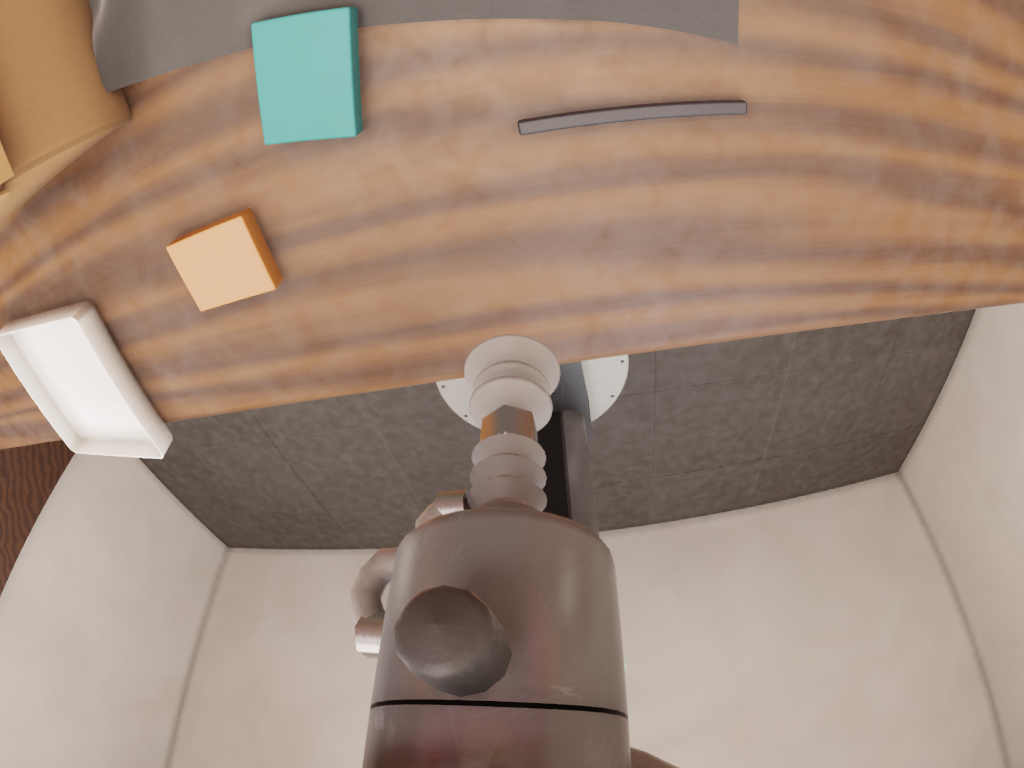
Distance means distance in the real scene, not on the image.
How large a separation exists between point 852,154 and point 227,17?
474 mm

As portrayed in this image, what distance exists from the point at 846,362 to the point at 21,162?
185.0 centimetres

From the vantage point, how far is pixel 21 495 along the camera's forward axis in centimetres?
102.5

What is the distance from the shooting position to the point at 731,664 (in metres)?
1.423

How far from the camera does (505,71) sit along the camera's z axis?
0.871ft

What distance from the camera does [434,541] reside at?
0.069 meters

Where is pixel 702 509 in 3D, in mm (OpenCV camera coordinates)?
(810, 533, 1885)

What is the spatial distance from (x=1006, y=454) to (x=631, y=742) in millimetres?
1685

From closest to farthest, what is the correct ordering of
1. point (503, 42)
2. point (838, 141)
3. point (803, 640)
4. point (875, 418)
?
point (503, 42) → point (838, 141) → point (803, 640) → point (875, 418)

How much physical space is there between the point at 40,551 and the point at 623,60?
2.194 m

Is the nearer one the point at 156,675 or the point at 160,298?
the point at 160,298

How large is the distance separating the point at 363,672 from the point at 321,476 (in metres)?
0.837

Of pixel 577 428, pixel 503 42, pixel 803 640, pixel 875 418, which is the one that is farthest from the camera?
pixel 875 418

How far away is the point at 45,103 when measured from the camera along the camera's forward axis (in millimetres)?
169

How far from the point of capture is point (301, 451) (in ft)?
5.392

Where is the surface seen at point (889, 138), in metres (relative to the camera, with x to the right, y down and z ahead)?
(0.304, -0.198, 0.266)

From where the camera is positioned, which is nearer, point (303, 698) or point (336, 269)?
point (336, 269)

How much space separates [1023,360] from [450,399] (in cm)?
184.8

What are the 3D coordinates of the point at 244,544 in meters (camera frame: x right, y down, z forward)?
(-1.430, 0.858, 2.195)

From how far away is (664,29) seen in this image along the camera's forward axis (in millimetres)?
240

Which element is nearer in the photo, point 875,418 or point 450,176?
point 450,176

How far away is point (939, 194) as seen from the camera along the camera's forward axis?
0.948 feet

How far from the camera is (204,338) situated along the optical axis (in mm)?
409
